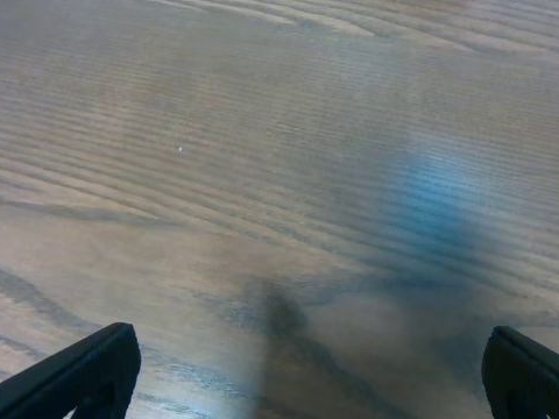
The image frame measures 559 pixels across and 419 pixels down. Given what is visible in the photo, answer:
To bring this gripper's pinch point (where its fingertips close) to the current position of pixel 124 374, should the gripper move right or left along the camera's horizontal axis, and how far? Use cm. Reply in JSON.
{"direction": "left", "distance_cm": 4.3}

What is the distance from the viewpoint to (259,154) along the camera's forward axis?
239 millimetres

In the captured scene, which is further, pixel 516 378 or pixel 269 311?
pixel 269 311

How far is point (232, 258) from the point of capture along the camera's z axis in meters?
0.209

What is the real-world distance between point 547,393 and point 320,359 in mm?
124

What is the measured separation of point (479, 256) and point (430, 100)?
0.366 feet

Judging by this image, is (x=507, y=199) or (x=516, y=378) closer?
(x=516, y=378)

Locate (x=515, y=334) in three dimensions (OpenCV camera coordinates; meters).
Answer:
(0.054, 0.029, 0.083)

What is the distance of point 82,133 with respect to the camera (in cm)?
25.8

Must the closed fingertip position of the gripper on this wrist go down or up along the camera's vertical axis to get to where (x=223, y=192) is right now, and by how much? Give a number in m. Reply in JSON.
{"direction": "up", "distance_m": 0.044}

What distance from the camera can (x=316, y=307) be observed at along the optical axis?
0.631 ft

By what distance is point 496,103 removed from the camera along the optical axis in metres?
0.243

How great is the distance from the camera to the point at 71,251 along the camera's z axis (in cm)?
21.8

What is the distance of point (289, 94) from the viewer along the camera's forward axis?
0.851 ft

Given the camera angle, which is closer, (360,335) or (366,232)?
(360,335)

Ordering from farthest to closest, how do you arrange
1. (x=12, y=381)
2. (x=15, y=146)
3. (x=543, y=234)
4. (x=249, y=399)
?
(x=15, y=146) → (x=543, y=234) → (x=249, y=399) → (x=12, y=381)

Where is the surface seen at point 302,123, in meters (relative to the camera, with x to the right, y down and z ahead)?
(0.015, -0.056, 0.247)

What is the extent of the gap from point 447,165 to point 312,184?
84 millimetres

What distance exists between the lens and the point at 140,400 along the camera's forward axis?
0.181 m

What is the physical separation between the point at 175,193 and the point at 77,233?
0.192 ft

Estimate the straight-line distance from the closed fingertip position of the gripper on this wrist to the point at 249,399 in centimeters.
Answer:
10.0

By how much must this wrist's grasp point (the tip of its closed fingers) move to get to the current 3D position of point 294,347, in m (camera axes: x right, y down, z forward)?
(0.001, 0.034, 0.090)

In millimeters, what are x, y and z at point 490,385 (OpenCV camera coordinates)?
(52, 43, 88)

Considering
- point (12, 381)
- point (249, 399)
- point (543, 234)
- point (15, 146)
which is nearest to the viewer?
point (12, 381)

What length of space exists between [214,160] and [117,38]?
0.475 feet

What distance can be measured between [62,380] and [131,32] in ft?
0.972

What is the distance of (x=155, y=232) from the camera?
220 mm
